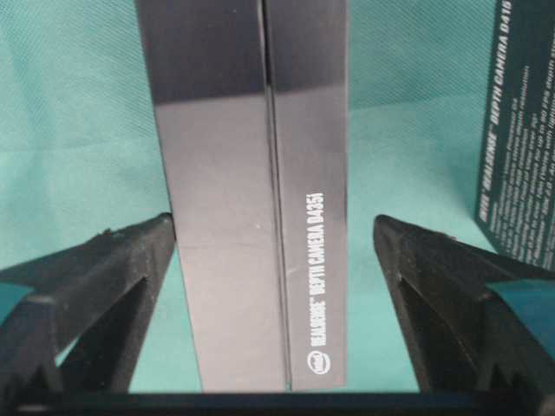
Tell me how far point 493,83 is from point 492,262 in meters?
0.148

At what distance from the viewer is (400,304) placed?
14.4 cm

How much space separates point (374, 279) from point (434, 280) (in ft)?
0.575

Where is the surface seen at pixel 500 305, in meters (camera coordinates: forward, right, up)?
(0.094, 0.039, -0.017)

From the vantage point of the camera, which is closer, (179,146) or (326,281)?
(179,146)

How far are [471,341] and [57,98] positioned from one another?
19.1cm

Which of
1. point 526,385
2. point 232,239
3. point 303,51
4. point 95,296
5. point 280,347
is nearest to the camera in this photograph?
point 526,385

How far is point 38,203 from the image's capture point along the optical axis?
0.252 metres

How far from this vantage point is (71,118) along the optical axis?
234 millimetres

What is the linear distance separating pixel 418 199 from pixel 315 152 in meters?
0.137

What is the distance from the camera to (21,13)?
0.211m

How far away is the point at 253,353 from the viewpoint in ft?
0.595

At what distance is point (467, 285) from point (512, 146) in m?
0.148

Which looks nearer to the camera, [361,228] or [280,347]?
[280,347]

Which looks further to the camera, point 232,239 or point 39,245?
point 39,245

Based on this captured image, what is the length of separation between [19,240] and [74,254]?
0.159 metres

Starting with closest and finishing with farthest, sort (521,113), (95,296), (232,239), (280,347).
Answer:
(95,296)
(232,239)
(280,347)
(521,113)

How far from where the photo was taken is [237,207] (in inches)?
6.11

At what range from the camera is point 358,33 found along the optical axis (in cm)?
22.7

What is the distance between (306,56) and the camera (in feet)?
0.445

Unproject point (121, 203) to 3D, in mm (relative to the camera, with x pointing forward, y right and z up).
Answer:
(256, -68, 0)

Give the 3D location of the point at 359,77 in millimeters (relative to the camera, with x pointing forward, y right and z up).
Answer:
(237, 39, 54)

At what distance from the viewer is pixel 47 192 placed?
25.0cm
